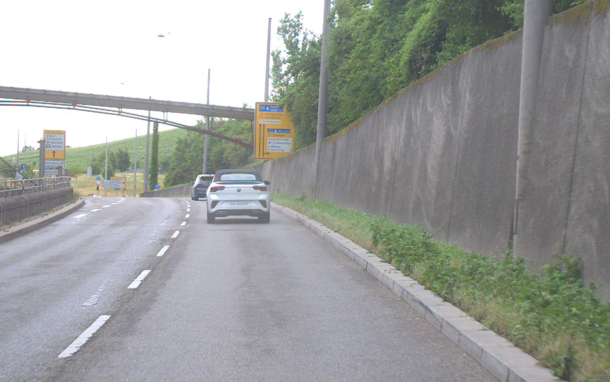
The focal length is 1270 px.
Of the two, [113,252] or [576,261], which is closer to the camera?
[576,261]

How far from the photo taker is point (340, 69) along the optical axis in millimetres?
53190

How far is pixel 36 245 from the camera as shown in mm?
25321

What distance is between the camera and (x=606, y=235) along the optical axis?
12283mm

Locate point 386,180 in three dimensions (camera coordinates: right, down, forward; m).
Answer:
(2.06, -0.26, 32.02)

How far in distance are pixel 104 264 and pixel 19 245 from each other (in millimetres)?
5248

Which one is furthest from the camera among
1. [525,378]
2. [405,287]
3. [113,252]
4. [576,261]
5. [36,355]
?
[113,252]

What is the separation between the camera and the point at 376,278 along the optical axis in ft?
60.1

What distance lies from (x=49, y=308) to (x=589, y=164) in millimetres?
6084

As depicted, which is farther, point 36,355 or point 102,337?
point 102,337

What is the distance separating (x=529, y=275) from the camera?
1347 centimetres

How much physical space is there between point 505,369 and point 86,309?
607 cm

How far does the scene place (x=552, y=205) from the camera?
1474 cm

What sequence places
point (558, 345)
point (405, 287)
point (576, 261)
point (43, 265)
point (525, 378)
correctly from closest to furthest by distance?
1. point (525, 378)
2. point (558, 345)
3. point (576, 261)
4. point (405, 287)
5. point (43, 265)

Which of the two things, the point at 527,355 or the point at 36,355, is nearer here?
the point at 527,355

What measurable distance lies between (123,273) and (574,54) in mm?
7781

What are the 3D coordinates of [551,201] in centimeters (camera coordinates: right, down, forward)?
(287, 12, 1475)

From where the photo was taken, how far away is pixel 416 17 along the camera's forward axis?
126 feet

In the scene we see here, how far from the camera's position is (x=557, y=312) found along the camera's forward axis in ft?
36.3

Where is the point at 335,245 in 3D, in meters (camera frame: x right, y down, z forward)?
(0.63, 1.10, 26.16)

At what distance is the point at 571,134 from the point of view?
1424 cm

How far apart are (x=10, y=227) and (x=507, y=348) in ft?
66.0

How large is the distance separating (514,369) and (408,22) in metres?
32.3
